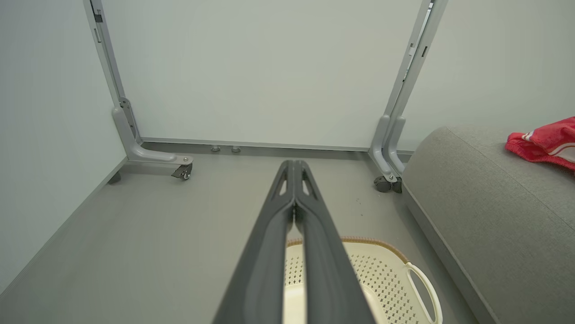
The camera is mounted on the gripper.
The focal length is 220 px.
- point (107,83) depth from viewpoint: 60.6 centimetres.
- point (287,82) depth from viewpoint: 76.4 centimetres.
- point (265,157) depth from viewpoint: 94.8 centimetres.
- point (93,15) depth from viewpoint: 57.6 centimetres.
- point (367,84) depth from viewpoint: 79.2 centimetres.
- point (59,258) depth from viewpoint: 51.9 centimetres.
